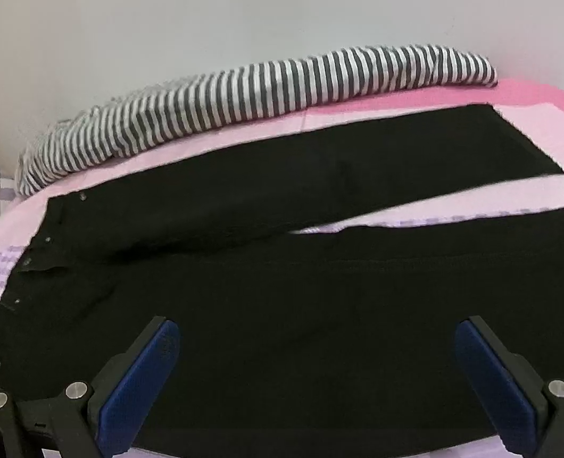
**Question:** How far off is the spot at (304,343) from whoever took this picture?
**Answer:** ~227 mm

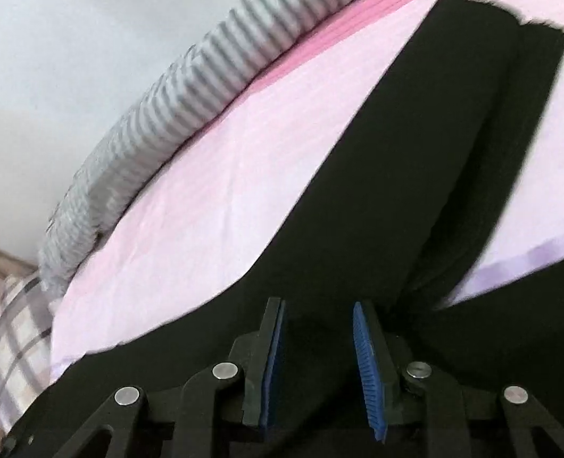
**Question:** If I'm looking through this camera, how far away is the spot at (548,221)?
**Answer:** ~96 mm

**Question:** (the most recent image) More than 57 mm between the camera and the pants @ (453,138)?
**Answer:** Yes

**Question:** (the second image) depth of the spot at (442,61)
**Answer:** ~143 mm

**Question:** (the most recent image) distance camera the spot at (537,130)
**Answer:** ~109 mm

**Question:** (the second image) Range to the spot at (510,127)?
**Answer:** ~116 mm

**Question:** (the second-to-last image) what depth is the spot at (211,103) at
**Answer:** ~494 mm

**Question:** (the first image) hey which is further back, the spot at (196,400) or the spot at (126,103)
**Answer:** The spot at (126,103)

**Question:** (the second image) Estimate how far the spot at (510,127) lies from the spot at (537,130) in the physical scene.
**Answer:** ~14 mm

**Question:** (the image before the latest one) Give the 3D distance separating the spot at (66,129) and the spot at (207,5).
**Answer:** ~368 mm

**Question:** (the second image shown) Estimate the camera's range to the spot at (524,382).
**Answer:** ~76 mm

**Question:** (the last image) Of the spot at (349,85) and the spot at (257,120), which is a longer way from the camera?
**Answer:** The spot at (257,120)

